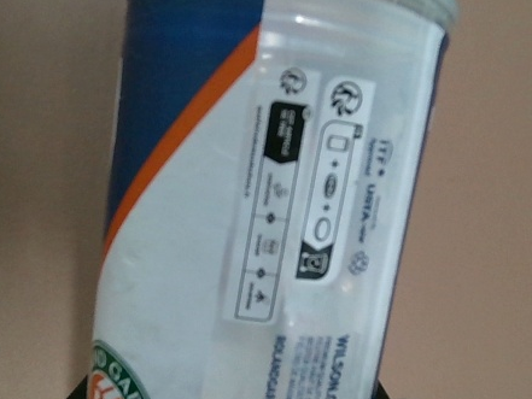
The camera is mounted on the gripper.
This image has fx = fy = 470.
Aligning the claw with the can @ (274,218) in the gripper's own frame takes 0.5 inches right and 2.6 inches up.
